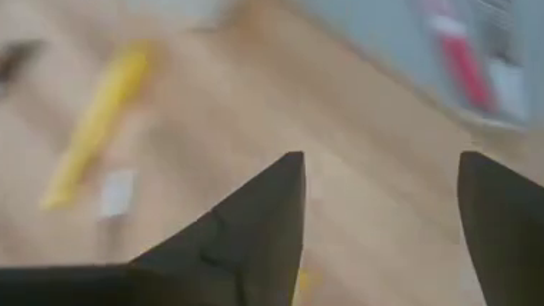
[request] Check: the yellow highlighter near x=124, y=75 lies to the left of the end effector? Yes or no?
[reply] Yes.
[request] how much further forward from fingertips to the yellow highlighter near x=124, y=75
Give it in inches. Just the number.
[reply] 8.7
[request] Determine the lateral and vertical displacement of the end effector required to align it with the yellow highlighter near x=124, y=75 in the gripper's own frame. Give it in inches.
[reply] left: 6.6; down: 2.0
